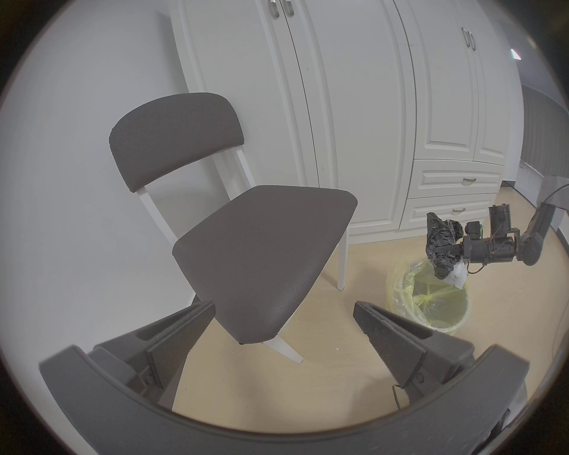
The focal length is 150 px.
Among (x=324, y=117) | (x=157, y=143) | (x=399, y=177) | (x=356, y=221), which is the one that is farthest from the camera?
(x=356, y=221)

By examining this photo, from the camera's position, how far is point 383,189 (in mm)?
566

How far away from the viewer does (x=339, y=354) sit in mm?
414

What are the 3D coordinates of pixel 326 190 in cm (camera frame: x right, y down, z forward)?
(11.5, -10.1, 39.8)

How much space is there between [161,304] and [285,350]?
500mm

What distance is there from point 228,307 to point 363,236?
2.435 feet

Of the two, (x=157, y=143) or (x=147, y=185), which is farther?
(x=147, y=185)

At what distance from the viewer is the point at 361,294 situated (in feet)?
1.869

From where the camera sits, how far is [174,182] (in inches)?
22.92

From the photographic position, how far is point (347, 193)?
1.203 feet

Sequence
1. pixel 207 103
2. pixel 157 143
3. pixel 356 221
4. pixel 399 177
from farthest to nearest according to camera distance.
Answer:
pixel 356 221 → pixel 399 177 → pixel 207 103 → pixel 157 143

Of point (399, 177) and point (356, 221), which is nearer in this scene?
point (399, 177)

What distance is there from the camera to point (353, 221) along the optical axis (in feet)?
2.259

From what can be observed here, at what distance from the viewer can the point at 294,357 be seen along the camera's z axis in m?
0.344

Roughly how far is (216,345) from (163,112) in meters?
0.817

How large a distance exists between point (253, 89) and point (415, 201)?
2.630ft

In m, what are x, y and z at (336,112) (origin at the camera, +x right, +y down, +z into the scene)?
(0.174, -0.382, 0.417)

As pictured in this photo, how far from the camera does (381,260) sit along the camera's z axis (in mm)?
671

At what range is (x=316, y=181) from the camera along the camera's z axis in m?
0.586

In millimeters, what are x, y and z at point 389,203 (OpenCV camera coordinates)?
(473, -109, 603)

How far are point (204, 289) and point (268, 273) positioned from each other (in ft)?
0.370

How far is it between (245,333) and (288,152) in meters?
0.547

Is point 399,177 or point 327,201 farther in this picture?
point 399,177
